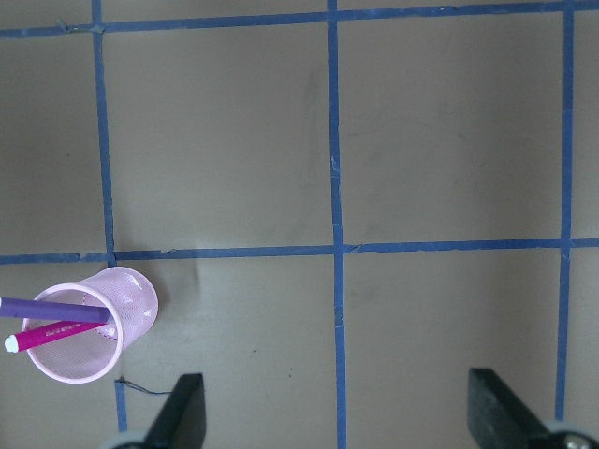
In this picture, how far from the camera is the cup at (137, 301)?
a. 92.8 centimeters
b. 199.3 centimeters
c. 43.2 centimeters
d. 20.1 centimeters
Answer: c.
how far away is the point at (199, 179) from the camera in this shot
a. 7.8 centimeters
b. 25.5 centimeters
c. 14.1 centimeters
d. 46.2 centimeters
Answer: d.
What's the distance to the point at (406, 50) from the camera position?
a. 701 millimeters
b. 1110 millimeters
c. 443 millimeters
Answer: c.
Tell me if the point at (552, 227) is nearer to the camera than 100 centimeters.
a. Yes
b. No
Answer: a.
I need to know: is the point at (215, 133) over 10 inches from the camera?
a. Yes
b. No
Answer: a.
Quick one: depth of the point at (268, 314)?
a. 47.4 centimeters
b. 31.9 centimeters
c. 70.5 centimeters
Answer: a.
